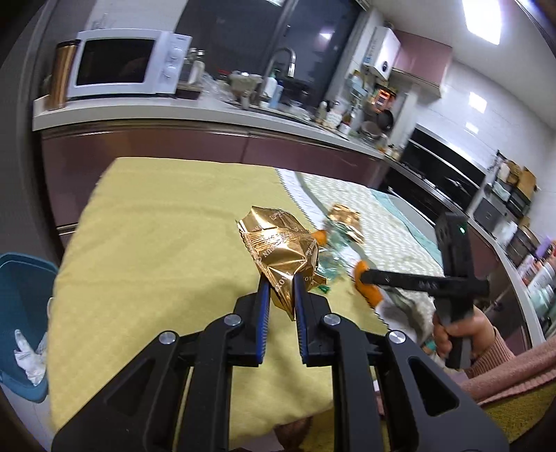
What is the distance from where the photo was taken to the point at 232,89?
101.9 cm

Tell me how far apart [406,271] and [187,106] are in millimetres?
698

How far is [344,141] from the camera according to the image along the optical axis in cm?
113.9

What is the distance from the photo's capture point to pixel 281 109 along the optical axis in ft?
4.432

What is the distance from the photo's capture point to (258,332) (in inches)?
2.98

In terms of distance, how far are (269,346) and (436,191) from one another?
6.344ft

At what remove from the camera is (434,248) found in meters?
0.516

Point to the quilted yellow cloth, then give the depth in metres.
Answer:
[157, 243], 0.211 metres

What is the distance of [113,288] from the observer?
0.476 feet

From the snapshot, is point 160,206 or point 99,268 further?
point 160,206

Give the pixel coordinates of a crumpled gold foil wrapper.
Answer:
(281, 249)

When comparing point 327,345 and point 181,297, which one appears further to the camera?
point 181,297

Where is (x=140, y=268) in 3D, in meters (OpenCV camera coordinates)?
(-0.137, 0.043, 0.177)

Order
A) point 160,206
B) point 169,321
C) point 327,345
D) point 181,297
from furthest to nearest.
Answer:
1. point 160,206
2. point 181,297
3. point 169,321
4. point 327,345

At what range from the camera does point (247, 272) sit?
23.0cm

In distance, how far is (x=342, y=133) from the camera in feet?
5.785

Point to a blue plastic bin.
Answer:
(21, 312)

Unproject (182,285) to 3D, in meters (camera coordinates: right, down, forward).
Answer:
(-0.093, 0.058, 0.184)

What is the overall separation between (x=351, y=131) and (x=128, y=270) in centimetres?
222.9

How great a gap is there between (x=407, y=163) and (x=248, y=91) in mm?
1745
